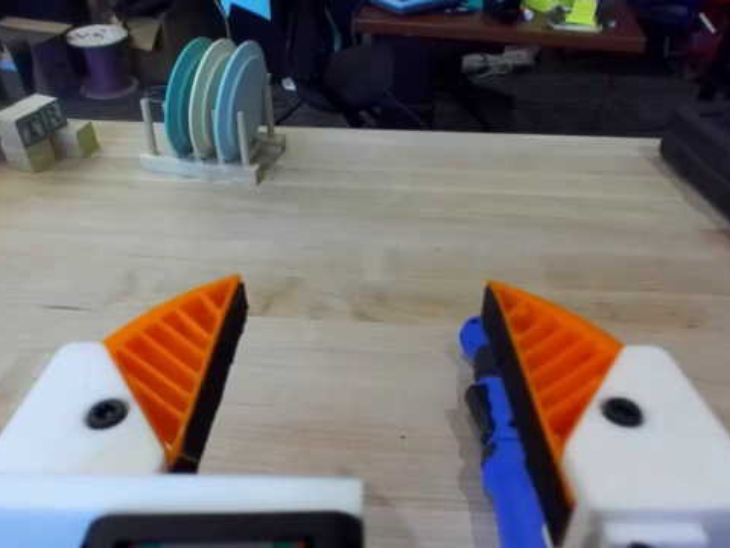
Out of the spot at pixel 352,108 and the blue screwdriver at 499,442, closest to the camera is the blue screwdriver at 499,442.
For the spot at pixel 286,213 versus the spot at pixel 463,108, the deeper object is the spot at pixel 463,108.
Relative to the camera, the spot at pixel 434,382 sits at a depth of 352 mm.
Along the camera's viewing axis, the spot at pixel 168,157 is 533 mm out.
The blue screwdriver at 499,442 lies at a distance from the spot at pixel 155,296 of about 261 mm.
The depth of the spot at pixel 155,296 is 405 mm.
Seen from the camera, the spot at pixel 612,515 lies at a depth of 103 mm.
